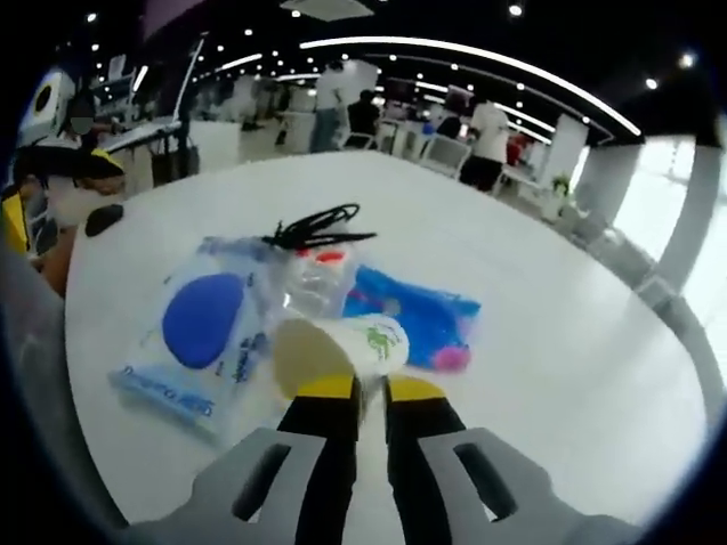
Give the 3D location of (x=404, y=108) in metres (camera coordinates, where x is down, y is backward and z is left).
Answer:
(-2.289, -2.791, -0.563)

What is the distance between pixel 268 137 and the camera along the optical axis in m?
4.549

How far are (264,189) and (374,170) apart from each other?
401 millimetres

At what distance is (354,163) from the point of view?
75.2 cm

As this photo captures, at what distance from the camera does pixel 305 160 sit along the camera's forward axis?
0.690 metres

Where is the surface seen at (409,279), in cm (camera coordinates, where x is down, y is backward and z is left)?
(0.9, -29.9, -5.7)

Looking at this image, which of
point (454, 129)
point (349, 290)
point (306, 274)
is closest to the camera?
point (306, 274)

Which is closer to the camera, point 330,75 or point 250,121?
point 330,75

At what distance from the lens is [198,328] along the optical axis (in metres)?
0.168

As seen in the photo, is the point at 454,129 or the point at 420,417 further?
the point at 454,129

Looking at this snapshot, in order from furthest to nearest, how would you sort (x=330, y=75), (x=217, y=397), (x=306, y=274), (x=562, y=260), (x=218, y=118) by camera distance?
(x=218, y=118)
(x=330, y=75)
(x=562, y=260)
(x=306, y=274)
(x=217, y=397)

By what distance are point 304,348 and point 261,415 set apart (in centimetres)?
8.0

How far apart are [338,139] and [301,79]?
10.730ft

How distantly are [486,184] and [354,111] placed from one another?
170.0cm

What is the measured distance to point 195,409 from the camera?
4.50 inches

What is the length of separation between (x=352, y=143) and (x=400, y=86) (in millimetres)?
1219

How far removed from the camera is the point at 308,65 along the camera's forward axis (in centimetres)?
380.0

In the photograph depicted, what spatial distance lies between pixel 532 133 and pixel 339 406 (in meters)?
6.185

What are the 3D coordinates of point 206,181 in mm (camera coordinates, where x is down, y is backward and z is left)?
(-208, -446, 367)

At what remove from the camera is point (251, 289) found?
22.1cm

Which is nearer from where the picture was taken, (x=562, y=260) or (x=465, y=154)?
(x=562, y=260)

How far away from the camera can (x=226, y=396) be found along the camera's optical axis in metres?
0.135

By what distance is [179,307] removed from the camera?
0.586ft
